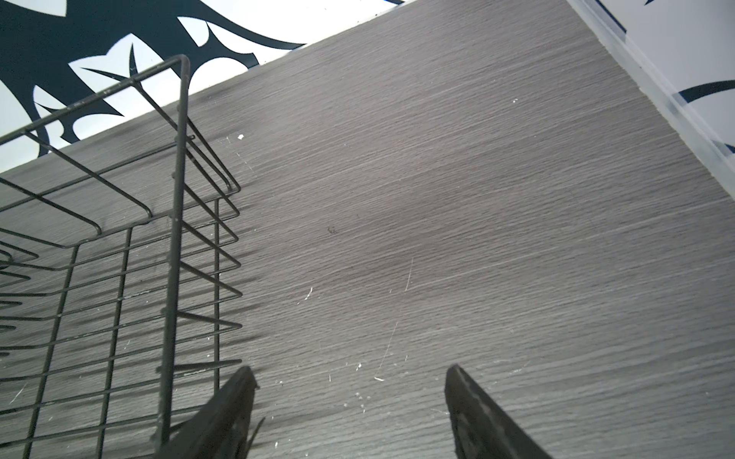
Between the spot at [445, 279] and the spot at [164, 19], how much farther out is the latter? Tell me briefly.
In this image, the spot at [164, 19] is behind the spot at [445, 279] by roughly 118 millimeters.
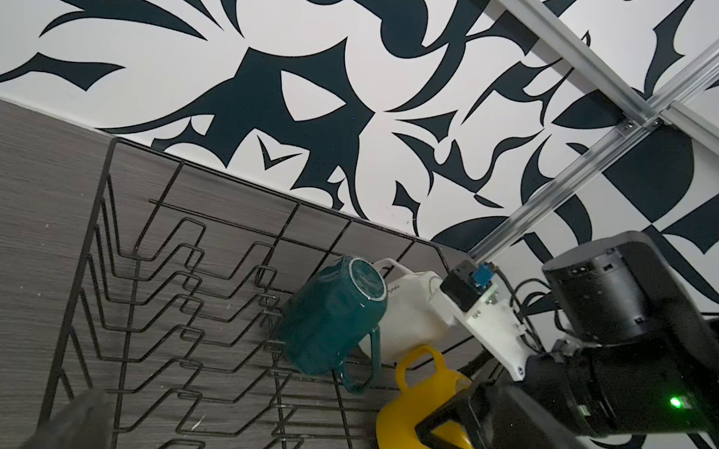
Between the spot at [62, 154] and the spot at [198, 178], how much farther out is the latter? Tell me briefly.
In this image, the spot at [198, 178] is behind the spot at [62, 154] by roughly 129 millimeters.
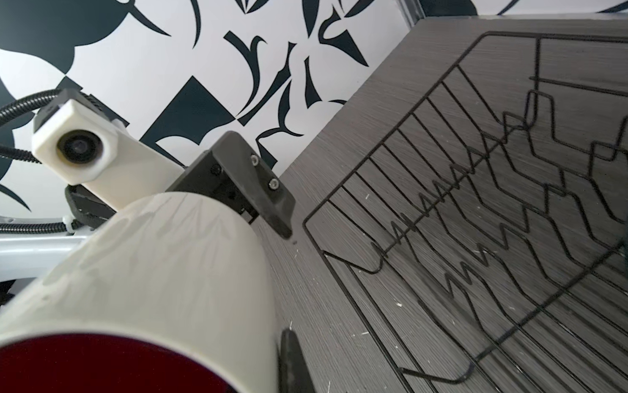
Between the spot at [515, 219] and the spot at [147, 53], how much farther out is the latter? Tell me briefly.
In this image, the spot at [147, 53] is behind the spot at [515, 219] by roughly 138 millimeters.
